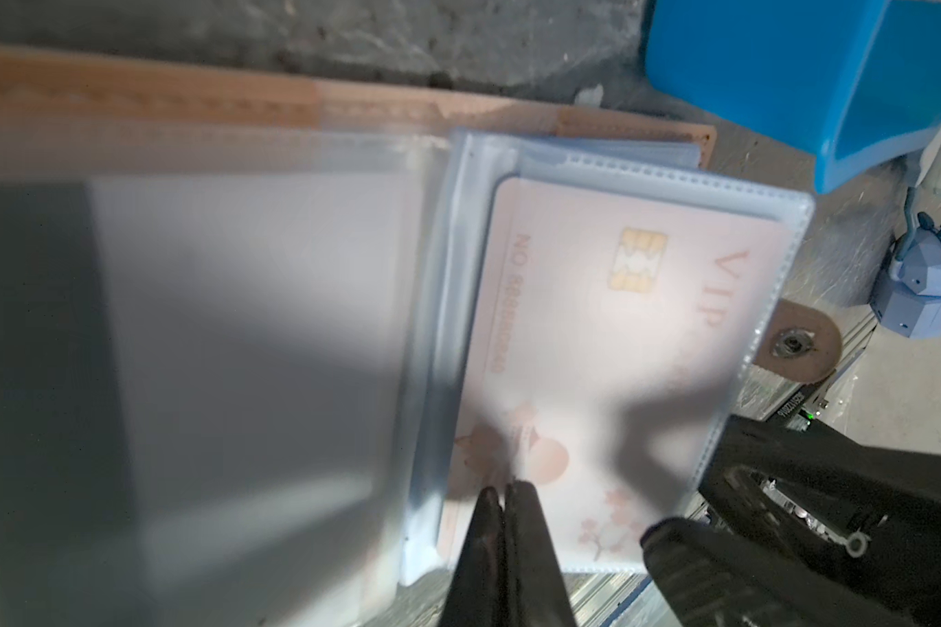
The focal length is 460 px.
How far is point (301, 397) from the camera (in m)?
0.074
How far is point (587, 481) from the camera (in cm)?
10.0
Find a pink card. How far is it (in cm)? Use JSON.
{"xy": [626, 292], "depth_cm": 8.4}
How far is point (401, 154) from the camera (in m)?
0.069
